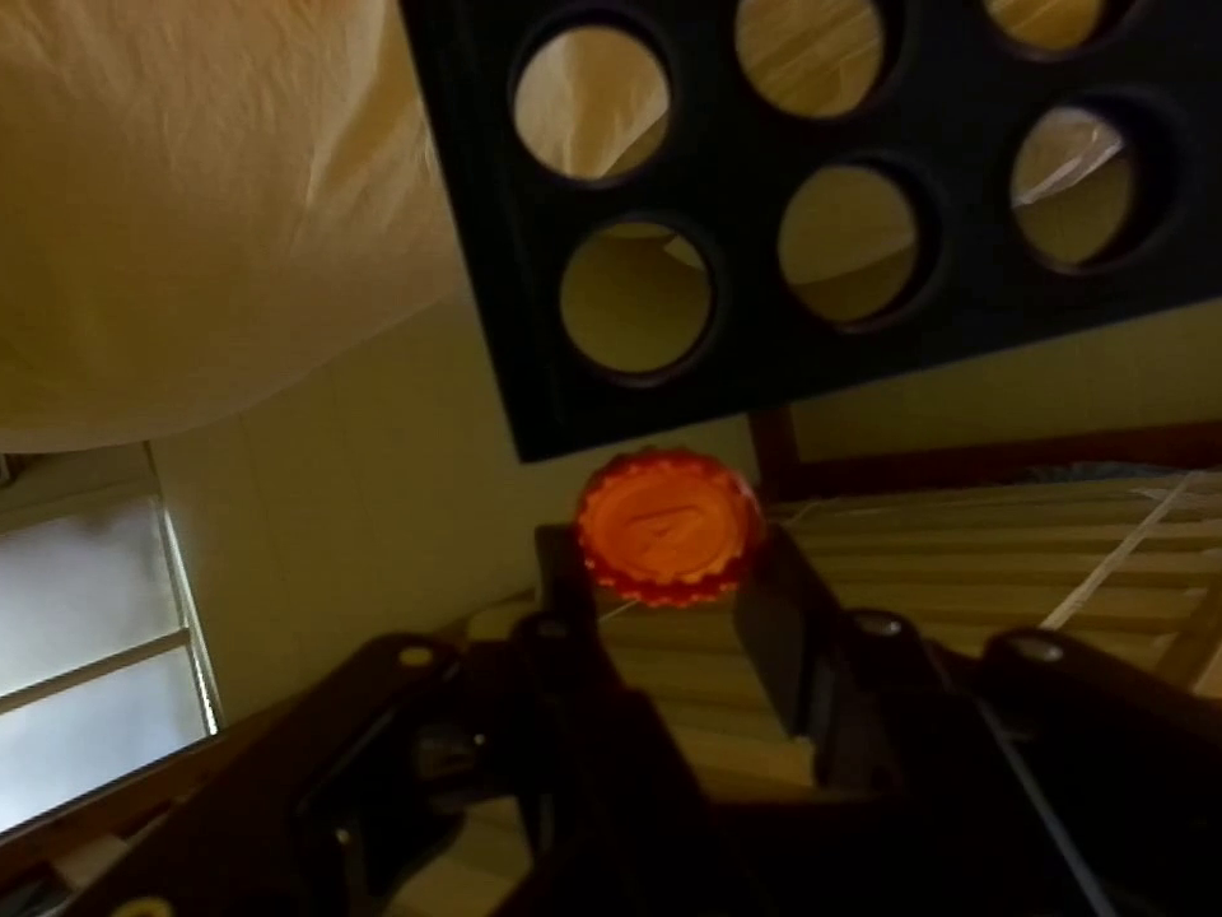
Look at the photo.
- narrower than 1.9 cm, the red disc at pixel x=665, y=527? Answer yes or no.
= No.
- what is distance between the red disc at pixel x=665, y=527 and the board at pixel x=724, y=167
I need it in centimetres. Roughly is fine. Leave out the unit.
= 6
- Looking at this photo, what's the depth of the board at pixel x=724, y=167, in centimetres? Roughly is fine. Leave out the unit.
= 14
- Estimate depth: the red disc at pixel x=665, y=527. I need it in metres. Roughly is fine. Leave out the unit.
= 0.16
